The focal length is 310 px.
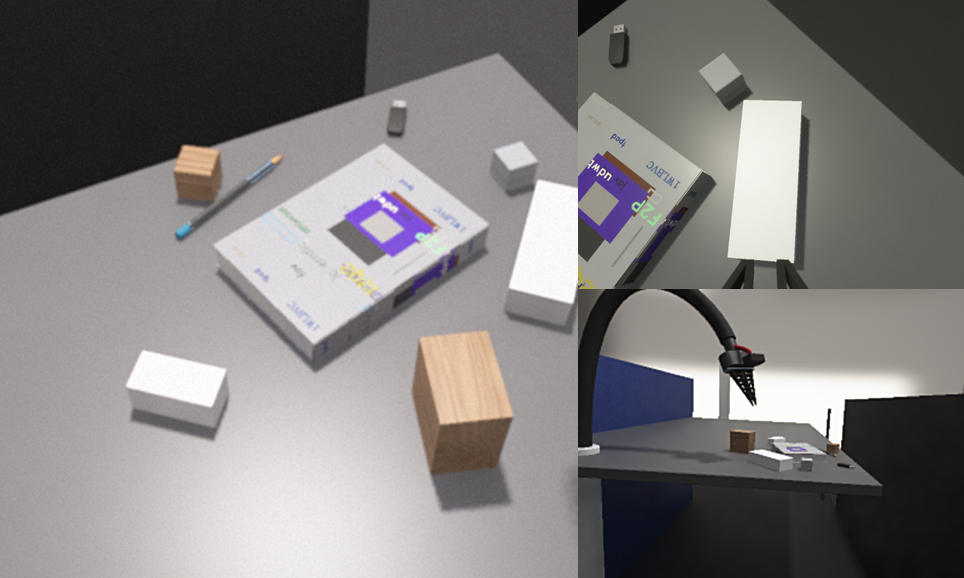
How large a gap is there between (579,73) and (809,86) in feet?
0.839

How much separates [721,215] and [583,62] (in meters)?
0.240

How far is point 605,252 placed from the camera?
262mm

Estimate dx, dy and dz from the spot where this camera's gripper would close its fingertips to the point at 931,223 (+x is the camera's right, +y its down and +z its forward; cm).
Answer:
(13.9, 2.5, 15.7)

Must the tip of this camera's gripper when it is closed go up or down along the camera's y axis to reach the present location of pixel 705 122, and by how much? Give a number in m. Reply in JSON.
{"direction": "up", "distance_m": 0.066}

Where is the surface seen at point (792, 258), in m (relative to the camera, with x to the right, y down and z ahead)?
(0.017, 0.088, 0.242)

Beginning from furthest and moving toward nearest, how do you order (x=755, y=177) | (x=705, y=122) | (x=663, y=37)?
(x=663, y=37)
(x=705, y=122)
(x=755, y=177)

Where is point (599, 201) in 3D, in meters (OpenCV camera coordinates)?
(-0.150, 0.050, 0.275)

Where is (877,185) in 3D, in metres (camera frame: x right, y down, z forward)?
(0.095, 0.037, 0.281)

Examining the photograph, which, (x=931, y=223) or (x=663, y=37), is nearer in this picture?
(x=931, y=223)

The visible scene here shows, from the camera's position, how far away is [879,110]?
300 millimetres

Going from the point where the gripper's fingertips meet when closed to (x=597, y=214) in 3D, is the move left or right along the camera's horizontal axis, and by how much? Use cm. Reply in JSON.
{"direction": "left", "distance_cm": 14.9}

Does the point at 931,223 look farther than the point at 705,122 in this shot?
No

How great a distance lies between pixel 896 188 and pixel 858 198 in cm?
3.5

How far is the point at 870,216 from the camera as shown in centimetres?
27.4

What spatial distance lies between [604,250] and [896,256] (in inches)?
9.64

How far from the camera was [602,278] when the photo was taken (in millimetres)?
256

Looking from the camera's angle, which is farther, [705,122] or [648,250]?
[705,122]

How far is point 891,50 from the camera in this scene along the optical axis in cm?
123.6

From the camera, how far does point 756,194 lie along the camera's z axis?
25.8cm

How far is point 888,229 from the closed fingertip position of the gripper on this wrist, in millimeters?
192

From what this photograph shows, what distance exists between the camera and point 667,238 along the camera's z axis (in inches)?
11.36

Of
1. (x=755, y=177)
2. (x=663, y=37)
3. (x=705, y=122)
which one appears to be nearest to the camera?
(x=755, y=177)

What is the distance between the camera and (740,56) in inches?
13.13

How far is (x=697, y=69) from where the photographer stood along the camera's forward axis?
0.335 meters

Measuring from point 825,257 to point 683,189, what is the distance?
0.135m

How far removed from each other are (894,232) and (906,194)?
0.035m
